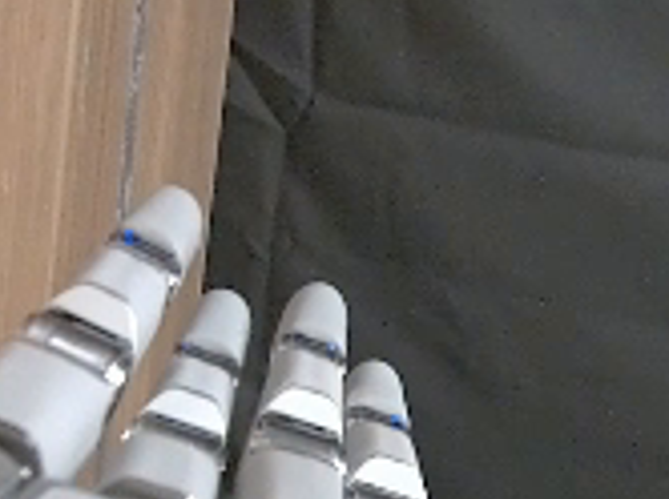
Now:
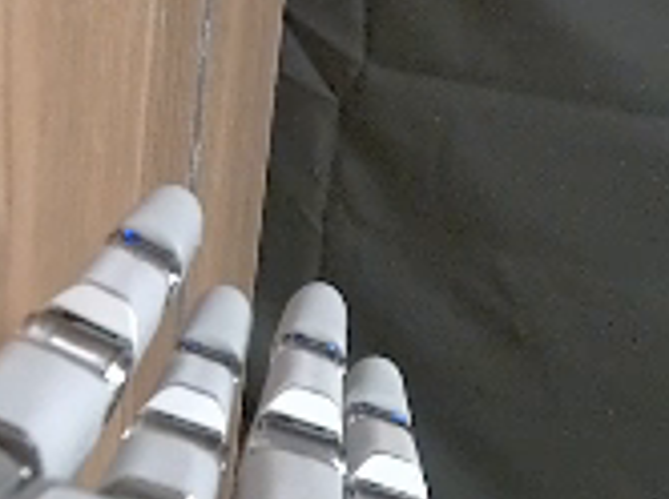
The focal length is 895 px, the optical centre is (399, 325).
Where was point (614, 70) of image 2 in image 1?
[561, 105]
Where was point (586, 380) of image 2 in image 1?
[533, 412]
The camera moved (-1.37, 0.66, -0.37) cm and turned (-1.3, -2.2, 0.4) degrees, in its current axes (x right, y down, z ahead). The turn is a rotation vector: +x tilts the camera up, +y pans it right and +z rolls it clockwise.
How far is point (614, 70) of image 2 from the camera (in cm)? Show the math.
Match in image 1: (561, 105)
Lens distortion: small, but non-square pixels can throw off triangulation
Depth ~ 65.2 cm
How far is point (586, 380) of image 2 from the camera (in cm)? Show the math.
Match in image 1: (533, 412)
Lens distortion: small
Without the rotation = (533, 412) rotated by (1.3, 2.2, -0.4) degrees = (569, 391)
Shift in x = 569 - 586 = -17 px
Pixels from centre = 569 - 399 = 170 px
Depth = (focal length * move right - pixels from centre * move ahead) / shift = (895 * (-1.37) - 170 * (-0.37)) / (-17) = (-1226.15 - (-62.9)) / (-17) = -1163.25 / (-17) = 68.4 cm
